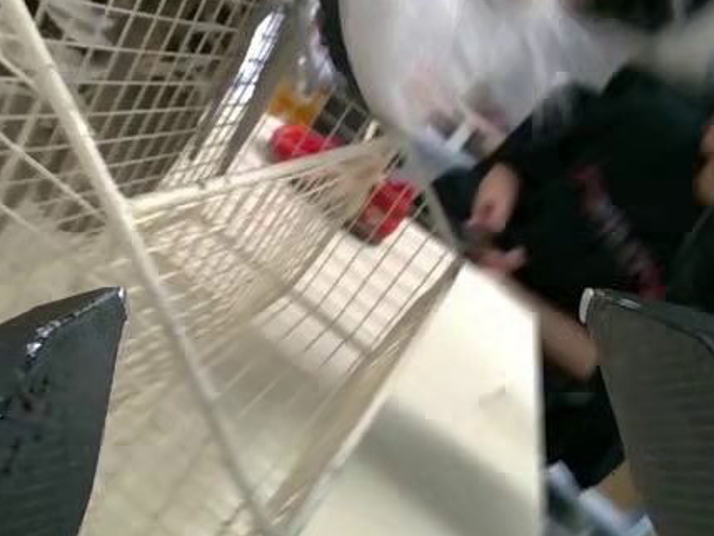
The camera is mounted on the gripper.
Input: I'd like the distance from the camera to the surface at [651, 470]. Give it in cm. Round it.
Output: approx. 9 cm
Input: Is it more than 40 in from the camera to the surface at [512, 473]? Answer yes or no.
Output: no
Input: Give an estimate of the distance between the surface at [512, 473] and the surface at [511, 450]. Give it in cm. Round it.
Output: approx. 3 cm
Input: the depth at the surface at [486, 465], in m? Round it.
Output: approx. 0.44 m
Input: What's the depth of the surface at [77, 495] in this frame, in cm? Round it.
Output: approx. 8 cm
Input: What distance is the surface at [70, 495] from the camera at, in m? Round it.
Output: approx. 0.07 m
